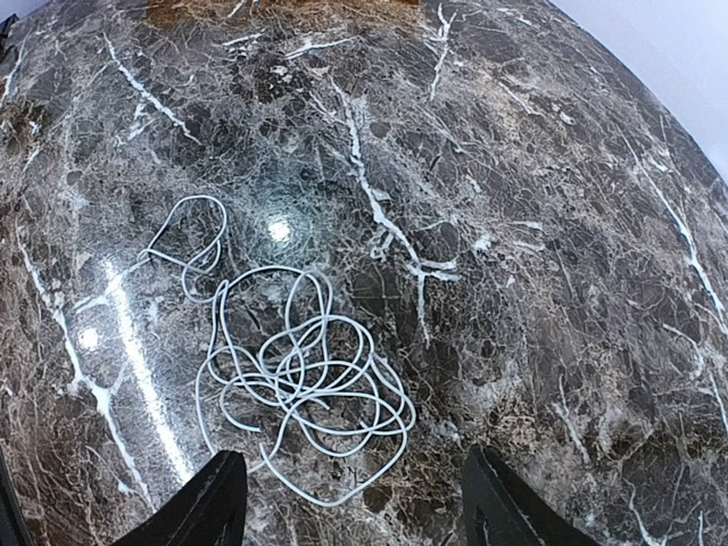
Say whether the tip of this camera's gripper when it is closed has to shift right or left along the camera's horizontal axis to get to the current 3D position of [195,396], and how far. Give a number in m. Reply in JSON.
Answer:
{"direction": "left", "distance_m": 0.093}

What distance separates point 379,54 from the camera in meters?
0.313

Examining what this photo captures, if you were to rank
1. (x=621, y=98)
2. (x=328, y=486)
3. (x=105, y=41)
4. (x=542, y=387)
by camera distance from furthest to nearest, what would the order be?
1. (x=105, y=41)
2. (x=621, y=98)
3. (x=542, y=387)
4. (x=328, y=486)

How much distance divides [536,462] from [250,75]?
36.2 centimetres

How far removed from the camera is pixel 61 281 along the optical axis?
0.231m

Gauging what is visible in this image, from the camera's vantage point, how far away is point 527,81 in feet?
1.011

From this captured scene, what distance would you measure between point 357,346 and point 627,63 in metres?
0.455

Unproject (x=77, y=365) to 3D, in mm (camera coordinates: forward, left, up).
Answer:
(210, 184, -61)

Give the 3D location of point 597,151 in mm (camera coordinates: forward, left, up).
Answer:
(281, -211, 106)

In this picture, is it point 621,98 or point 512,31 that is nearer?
point 621,98

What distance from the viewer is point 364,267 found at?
23.9cm

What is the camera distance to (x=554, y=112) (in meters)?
0.295

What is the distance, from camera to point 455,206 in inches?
10.07

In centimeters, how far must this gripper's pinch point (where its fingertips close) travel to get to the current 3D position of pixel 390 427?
11.8

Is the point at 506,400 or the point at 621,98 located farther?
the point at 621,98

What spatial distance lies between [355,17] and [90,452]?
0.433m

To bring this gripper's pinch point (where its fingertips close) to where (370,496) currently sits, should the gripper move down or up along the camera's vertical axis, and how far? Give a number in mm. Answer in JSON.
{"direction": "down", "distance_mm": 70}

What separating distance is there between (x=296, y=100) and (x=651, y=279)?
12.34 inches

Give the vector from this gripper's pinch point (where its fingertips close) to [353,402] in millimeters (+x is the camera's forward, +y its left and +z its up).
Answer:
(117, 1, -20)

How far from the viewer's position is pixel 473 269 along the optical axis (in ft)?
0.787

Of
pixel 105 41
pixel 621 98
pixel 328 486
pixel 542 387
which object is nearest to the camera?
pixel 328 486

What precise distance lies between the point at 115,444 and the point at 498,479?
22.3cm

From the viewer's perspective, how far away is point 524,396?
0.693ft

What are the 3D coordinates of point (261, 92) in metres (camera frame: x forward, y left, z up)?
(0.294, 0.077, 0.150)

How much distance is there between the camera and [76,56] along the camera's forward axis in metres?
0.329

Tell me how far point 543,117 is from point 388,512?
320 millimetres

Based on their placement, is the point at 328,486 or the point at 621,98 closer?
the point at 328,486
